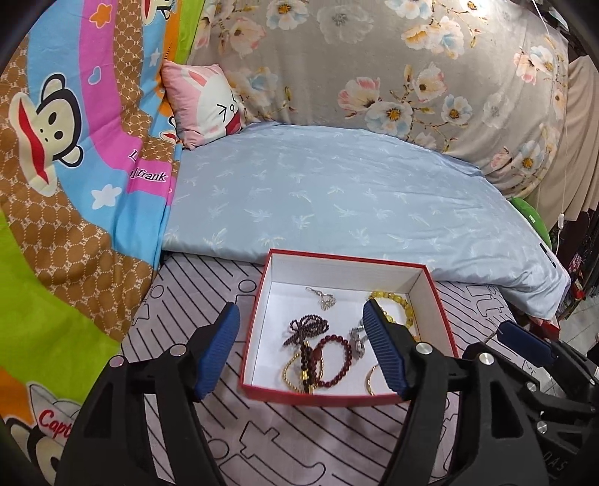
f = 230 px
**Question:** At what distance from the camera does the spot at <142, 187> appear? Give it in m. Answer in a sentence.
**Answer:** The range from the camera to the spot at <142, 187> is 0.376 metres.

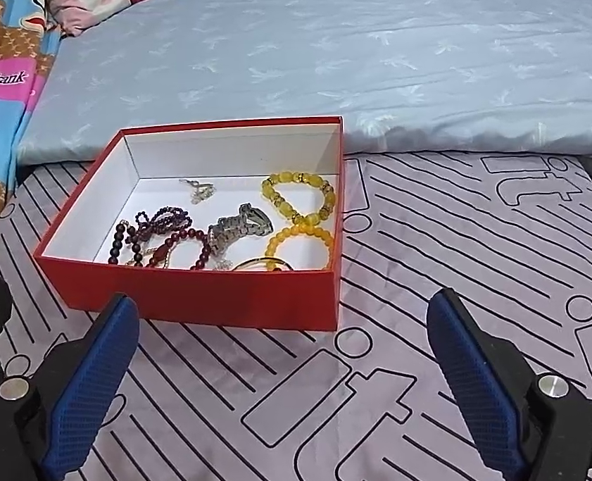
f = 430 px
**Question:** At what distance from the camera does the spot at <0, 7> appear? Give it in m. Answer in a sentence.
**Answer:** The range from the camera to the spot at <0, 7> is 0.593 metres.

